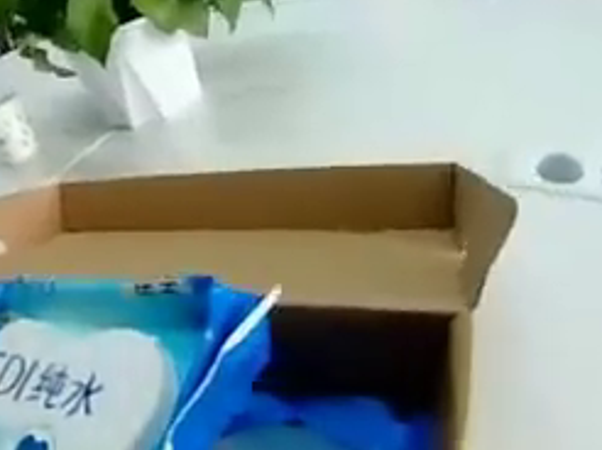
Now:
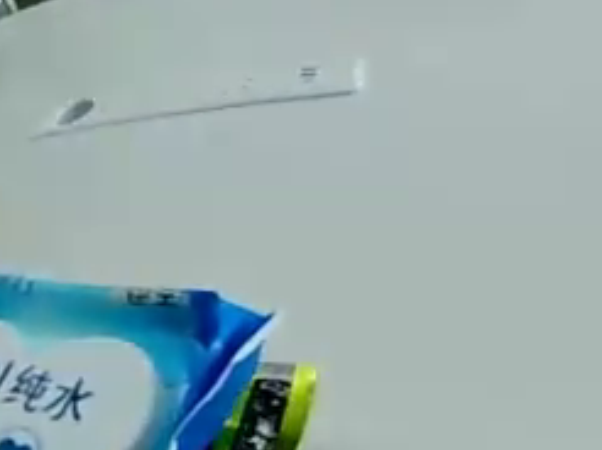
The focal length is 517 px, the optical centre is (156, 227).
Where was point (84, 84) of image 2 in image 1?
[533, 124]
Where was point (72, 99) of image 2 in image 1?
[532, 141]
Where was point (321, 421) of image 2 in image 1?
out of view
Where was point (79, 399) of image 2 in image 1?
moved
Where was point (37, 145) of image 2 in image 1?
[531, 198]
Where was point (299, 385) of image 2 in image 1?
out of view
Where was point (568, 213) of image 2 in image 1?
out of view
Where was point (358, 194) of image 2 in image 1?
out of view
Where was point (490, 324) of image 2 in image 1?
out of view
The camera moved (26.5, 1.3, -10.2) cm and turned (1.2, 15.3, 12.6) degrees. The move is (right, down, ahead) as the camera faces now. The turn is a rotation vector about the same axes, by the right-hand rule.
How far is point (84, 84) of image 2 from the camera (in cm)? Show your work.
Same point in image 1: (533, 124)
Lens distortion: too large to triangulate
Depth: about 51.8 cm
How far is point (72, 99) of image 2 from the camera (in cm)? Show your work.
Same point in image 1: (532, 141)
Lens distortion: too large to triangulate
Depth: about 49.7 cm
